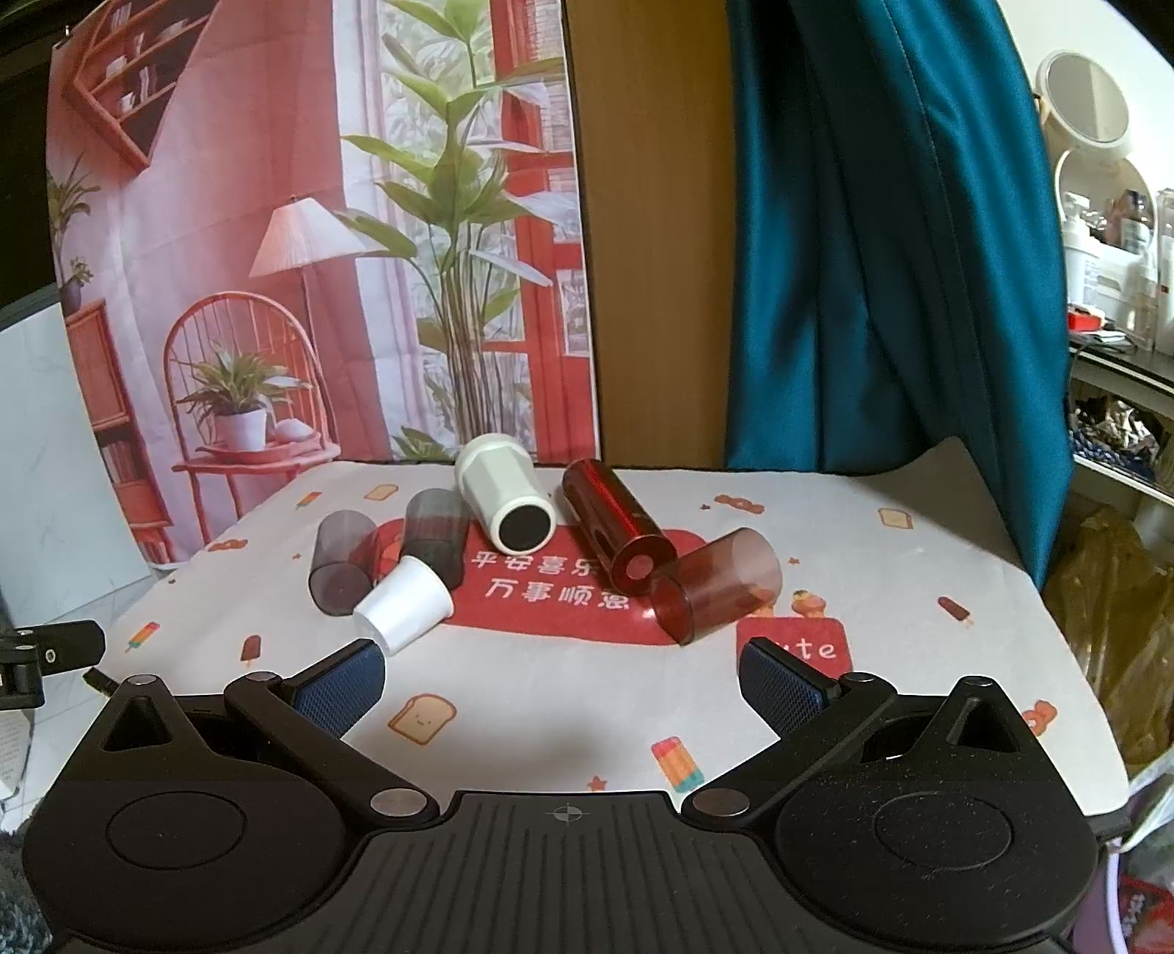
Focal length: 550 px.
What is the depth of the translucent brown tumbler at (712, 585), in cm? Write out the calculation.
True size ≈ 10.9 cm
Opposite edges: (655, 613), (776, 556)
Size in the image = √((776 - 655)² + (613 - 556)²) = 134 px
Distance = focal length · true size / size in the image = 550 · 10.9 / 134 = 44.7 cm
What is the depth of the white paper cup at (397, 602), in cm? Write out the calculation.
True size ≈ 5.7 cm
Opposite edges: (377, 584), (427, 631)
Size in the image = √((427 - 377)² + (631 - 584)²) = 69 px
Distance = focal length · true size / size in the image = 550 · 5.7 / 69 = 45.4 cm
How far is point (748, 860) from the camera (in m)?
0.046
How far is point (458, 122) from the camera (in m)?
0.703
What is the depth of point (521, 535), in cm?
55.0
